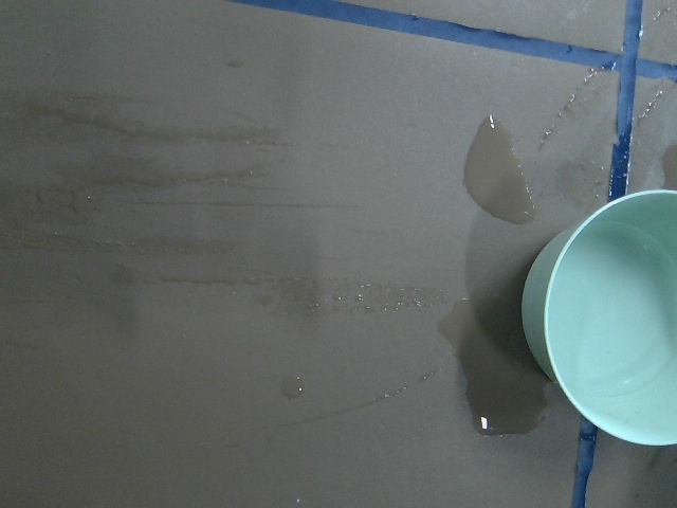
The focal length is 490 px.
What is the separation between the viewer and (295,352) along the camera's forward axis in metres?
0.257

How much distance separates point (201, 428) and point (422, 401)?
0.116 meters

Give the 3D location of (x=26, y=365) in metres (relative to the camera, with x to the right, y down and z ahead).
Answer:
(-0.153, 0.053, 0.241)

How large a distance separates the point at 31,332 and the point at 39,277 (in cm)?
2.7

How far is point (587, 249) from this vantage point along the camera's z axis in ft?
0.889

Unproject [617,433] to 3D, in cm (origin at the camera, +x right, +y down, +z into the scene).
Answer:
(13.5, 8.6, 23.8)

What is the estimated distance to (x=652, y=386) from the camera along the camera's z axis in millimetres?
268

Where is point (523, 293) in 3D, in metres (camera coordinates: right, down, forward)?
(0.101, 0.020, 0.271)

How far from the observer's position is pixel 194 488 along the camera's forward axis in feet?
0.822

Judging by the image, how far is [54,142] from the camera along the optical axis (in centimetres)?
24.2

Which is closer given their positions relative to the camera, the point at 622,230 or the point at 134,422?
the point at 134,422

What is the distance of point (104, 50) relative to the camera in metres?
0.245

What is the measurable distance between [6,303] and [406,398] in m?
0.207

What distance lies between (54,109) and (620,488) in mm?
366

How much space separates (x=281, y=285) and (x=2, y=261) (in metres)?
0.136

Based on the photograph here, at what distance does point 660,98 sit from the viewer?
0.926 feet

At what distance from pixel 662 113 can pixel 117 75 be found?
0.300m

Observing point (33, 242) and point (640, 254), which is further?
point (640, 254)

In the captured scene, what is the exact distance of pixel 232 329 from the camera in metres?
0.253

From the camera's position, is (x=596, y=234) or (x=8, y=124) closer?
(x=8, y=124)

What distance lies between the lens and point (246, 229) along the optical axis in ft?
0.832
